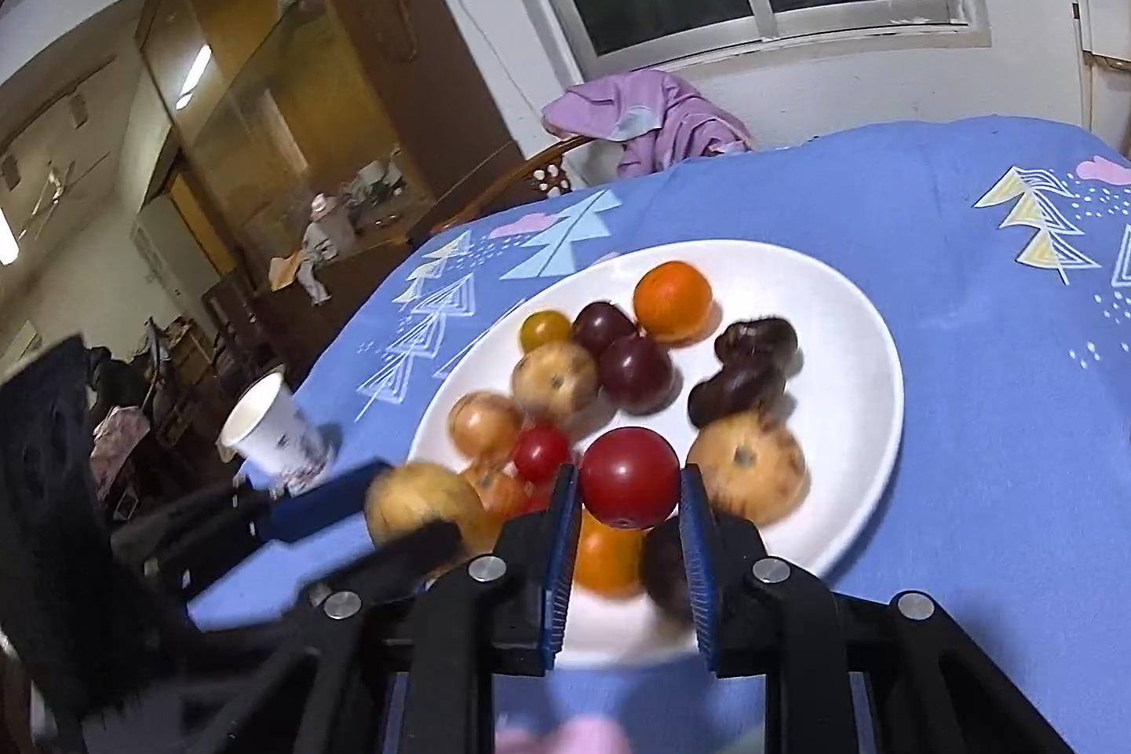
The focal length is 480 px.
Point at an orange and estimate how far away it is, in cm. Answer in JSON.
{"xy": [673, 294], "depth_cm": 26.7}
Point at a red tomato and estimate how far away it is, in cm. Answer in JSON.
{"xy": [629, 471], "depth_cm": 11.9}
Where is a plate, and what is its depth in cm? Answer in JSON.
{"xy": [844, 393], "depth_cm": 20.8}
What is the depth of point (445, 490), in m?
0.147
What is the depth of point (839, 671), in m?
0.053
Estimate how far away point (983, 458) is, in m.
0.170
